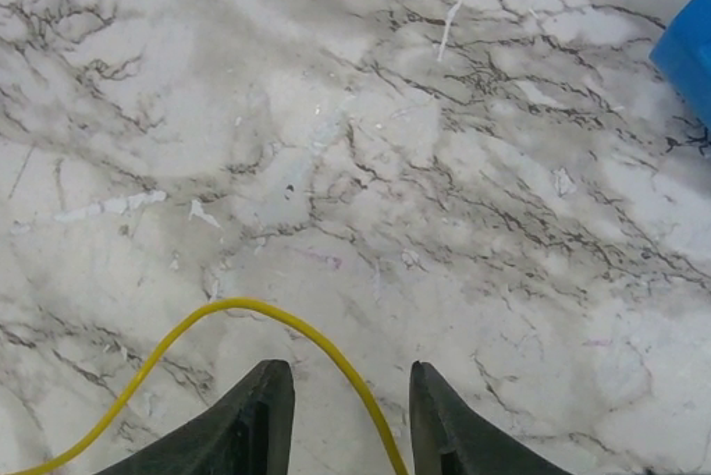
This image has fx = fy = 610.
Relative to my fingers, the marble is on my right.
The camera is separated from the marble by 257 mm.
